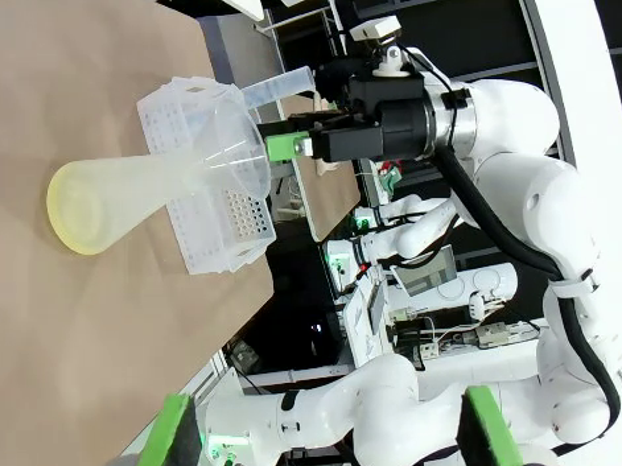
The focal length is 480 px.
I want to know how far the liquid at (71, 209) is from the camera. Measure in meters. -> 0.446
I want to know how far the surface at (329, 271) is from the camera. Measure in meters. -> 1.947
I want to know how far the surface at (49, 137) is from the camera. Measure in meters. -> 0.464
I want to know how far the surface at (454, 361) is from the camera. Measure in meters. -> 4.596
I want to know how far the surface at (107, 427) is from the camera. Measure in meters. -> 0.448
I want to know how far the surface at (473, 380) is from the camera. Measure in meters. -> 4.123
